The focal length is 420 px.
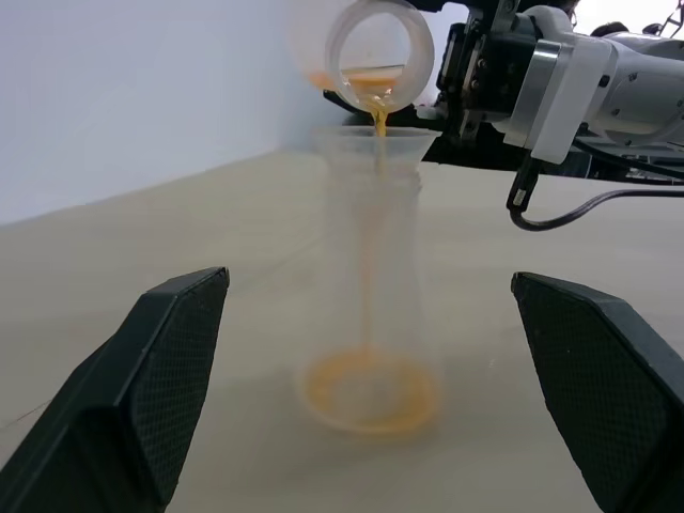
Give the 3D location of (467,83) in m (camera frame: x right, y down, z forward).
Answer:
(0.062, -0.086, 0.206)

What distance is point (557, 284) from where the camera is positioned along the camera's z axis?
0.088 metres

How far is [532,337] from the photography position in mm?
94

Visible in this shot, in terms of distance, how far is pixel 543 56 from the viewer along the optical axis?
191 mm

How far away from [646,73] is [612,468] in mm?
206

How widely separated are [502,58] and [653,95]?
78mm

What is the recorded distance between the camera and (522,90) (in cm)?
19.8

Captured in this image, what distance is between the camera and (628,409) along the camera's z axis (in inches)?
2.51

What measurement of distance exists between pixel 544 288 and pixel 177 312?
0.074m

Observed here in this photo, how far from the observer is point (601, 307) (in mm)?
73

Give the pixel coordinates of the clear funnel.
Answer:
(375, 146)

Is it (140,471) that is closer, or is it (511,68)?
(140,471)

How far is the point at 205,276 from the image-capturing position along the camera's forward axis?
0.304ft

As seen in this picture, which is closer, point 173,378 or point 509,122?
point 173,378

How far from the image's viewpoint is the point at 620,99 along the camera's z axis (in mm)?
202

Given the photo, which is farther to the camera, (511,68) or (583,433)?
(511,68)

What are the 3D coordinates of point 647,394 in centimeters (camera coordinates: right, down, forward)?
(4.4, 2.0, 6.0)
